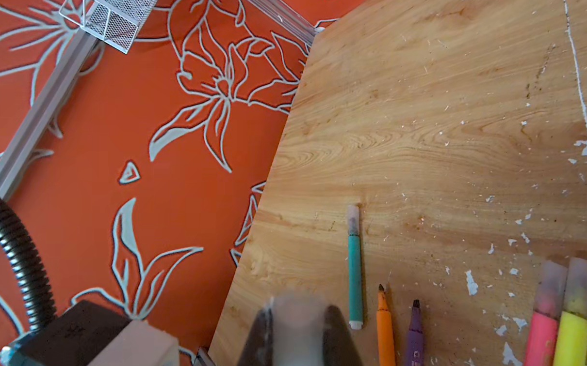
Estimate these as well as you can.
Prompt: Depth check: which is nearer the camera, the purple pen at (413, 365) or the teal-green pen at (354, 274)?
Response: the purple pen

Prompt: Is the point at (162, 175) nearer the camera than the point at (444, 184) is?
Response: no

Prompt: Using depth, how far is the purple pen at (413, 365) from the point at (240, 332)?
Response: around 14 inches

Prompt: depth from camera for the point at (99, 316)
Response: around 5 inches

